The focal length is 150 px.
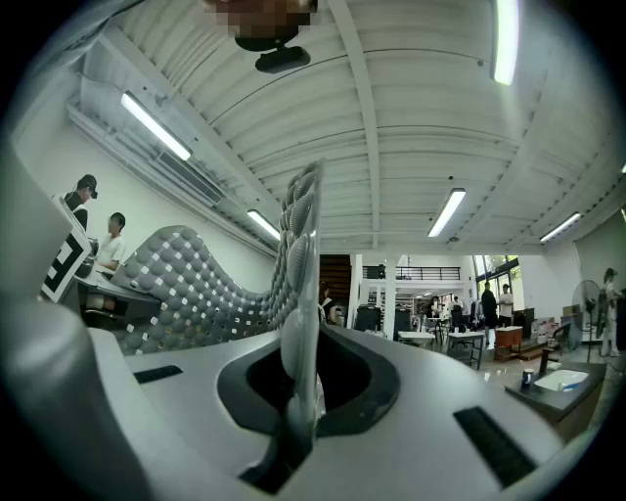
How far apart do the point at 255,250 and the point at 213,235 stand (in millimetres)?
1349

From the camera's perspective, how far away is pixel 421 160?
1.313 meters

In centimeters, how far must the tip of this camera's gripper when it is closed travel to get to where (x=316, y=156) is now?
185.3

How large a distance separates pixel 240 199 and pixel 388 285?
353.4cm

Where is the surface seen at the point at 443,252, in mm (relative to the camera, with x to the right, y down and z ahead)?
(3027, 36, 2833)

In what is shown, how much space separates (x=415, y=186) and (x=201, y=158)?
2.957 m

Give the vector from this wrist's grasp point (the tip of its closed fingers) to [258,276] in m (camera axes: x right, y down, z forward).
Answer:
(-1.639, 0.687, 4.080)

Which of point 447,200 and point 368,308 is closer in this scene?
point 447,200

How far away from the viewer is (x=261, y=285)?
430.8 cm

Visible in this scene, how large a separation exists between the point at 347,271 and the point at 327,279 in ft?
2.456

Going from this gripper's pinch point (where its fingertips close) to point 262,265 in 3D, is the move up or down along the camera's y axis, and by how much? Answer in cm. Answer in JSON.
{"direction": "down", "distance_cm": 37.9}

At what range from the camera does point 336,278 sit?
4.561 m

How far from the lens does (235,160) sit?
62.58 inches

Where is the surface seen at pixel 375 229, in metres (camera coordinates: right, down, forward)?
(1.117, -0.405, 2.603)

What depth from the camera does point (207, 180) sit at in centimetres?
183.8

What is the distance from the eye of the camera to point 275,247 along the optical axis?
4362 millimetres

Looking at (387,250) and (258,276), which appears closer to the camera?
(387,250)

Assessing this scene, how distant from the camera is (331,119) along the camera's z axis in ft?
3.702

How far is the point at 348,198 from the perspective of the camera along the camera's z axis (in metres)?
2.170

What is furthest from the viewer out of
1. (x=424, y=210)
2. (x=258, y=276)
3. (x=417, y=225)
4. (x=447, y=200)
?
(x=258, y=276)

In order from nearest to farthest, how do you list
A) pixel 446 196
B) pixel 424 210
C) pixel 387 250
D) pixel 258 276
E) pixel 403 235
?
pixel 446 196, pixel 424 210, pixel 403 235, pixel 387 250, pixel 258 276

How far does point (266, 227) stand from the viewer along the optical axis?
2699mm

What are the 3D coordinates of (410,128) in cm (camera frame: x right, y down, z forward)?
(91.5, -117.4, 102.4)

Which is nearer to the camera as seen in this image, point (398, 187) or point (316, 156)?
point (316, 156)

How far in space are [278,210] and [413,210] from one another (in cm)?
231.0

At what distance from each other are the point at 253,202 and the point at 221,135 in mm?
1286

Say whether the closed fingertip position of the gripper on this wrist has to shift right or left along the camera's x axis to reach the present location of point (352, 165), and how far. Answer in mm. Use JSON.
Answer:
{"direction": "right", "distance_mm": 464}
